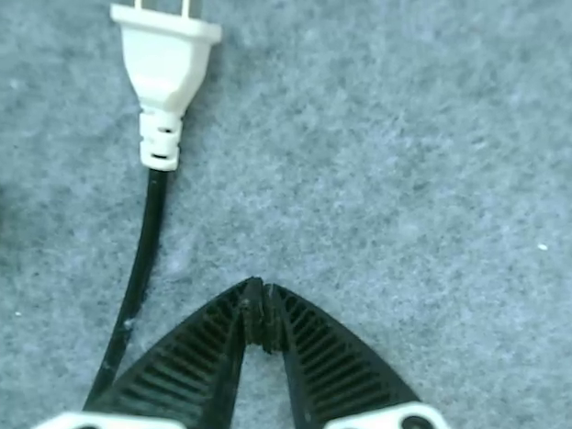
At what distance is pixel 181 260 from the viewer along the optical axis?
0.422ft

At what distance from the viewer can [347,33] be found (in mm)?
110

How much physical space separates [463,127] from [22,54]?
4.99 inches

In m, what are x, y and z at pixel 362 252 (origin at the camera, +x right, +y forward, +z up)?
(0.023, 0.121, -0.011)

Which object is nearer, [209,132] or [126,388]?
[126,388]

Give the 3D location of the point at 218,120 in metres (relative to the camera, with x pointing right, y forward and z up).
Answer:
(-0.019, 0.119, 0.027)

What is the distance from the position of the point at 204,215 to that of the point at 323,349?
54 mm

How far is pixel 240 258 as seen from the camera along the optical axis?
0.414 feet

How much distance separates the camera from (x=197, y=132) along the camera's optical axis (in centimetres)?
12.1

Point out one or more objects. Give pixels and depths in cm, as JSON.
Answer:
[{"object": "two-prong plug", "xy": [166, 51], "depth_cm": 10.5}]

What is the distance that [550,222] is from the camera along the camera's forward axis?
0.372 ft

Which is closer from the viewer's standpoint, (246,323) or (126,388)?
(126,388)

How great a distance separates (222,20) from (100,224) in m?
0.07

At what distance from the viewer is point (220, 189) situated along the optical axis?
12.3cm

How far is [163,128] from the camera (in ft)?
0.37

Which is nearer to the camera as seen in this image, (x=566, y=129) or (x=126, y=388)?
(x=126, y=388)

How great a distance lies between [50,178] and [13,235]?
23 millimetres

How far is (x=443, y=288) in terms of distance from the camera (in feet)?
0.40
